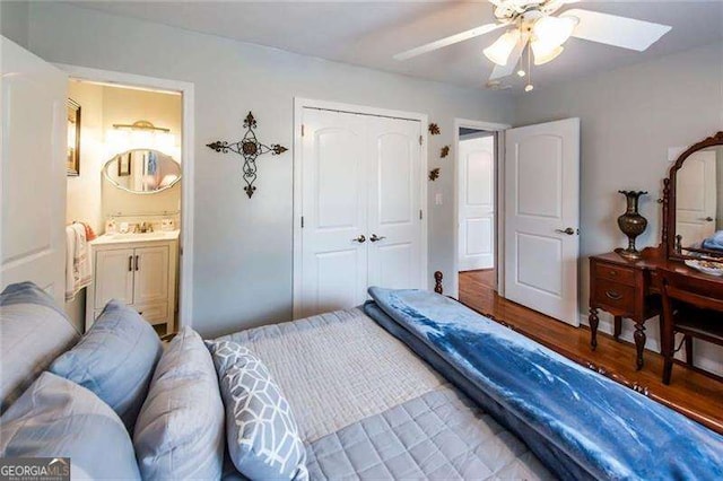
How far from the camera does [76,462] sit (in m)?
0.55

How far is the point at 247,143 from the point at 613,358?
130 inches

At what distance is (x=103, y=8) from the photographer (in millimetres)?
2037

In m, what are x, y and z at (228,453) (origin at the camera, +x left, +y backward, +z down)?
(0.33, -0.83, 0.53)

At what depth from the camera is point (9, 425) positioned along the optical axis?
0.59 meters

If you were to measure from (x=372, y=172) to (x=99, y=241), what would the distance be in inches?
97.7

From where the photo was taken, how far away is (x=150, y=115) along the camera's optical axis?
342 centimetres

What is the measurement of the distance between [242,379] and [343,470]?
37 centimetres

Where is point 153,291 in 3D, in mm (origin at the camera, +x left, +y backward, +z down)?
(1942, -3137, 479)

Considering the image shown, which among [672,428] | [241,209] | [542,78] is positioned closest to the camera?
[672,428]

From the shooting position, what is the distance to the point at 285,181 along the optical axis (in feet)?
8.86

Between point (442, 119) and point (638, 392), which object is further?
point (442, 119)

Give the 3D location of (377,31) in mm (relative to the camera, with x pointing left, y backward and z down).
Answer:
(-110, -2252, -1402)

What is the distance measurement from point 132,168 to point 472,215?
485cm

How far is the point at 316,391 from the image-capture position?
1236 millimetres

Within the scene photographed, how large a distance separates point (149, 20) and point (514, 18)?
87.0 inches

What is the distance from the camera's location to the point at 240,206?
2557 mm

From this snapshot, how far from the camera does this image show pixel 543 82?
3.32 meters

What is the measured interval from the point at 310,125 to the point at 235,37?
78 cm

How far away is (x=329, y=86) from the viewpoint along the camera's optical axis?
2809mm

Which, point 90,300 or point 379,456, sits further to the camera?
point 90,300

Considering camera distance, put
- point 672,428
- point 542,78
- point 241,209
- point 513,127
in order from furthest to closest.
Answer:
1. point 513,127
2. point 542,78
3. point 241,209
4. point 672,428

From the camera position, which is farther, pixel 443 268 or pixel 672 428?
pixel 443 268
